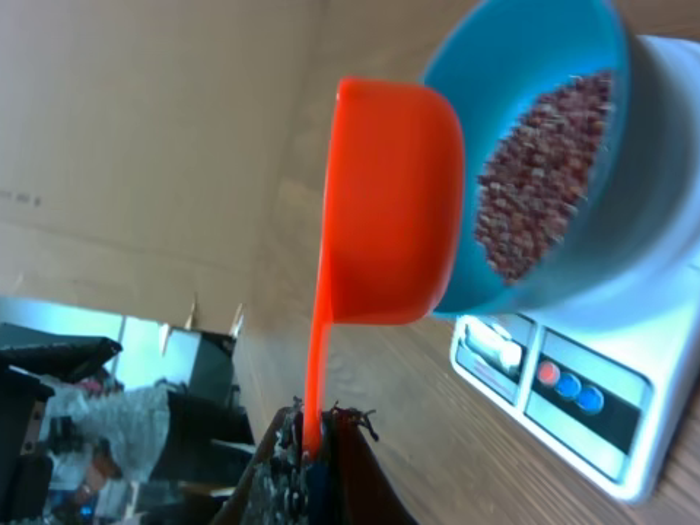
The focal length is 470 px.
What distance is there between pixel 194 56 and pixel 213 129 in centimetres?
13.3

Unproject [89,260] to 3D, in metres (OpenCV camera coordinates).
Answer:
(-0.502, -0.004, 0.885)

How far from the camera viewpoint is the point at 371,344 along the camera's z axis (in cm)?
50.0

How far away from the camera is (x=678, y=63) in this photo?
21.7cm

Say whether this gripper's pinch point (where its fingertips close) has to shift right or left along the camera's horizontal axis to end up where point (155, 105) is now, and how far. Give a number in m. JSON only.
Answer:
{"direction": "left", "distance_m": 0.353}

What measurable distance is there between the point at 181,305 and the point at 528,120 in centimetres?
86.1

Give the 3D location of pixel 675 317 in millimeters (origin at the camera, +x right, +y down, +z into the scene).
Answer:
(144, 24, 215)

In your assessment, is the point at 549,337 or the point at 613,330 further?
the point at 549,337

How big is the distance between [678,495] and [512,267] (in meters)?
0.127

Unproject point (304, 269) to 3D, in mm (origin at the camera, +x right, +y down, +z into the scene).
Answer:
(-72, 10, 732)

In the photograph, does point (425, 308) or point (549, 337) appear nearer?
point (425, 308)

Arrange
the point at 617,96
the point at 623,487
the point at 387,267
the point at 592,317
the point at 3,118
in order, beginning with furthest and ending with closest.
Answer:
the point at 3,118
the point at 592,317
the point at 623,487
the point at 617,96
the point at 387,267

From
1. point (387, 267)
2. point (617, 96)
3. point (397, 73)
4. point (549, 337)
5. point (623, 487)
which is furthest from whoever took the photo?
point (397, 73)

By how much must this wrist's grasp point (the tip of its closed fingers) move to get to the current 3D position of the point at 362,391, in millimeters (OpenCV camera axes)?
(17, 100, 400)

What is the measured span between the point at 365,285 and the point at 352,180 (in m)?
0.022

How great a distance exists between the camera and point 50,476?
289 millimetres

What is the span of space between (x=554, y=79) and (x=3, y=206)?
0.901 meters

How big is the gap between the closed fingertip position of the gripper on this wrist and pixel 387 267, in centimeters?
3.6

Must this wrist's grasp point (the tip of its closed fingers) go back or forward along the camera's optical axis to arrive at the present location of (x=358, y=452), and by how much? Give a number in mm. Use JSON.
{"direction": "back", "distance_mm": 22}

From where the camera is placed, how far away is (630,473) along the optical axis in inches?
8.82

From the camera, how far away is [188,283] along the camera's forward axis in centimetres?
98.2

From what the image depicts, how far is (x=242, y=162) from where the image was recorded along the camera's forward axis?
95.0 centimetres

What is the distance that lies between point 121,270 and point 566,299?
88.2cm

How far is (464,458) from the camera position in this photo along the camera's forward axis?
0.343m

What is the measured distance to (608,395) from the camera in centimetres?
23.7

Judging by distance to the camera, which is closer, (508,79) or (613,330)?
(613,330)

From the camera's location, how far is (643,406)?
221mm
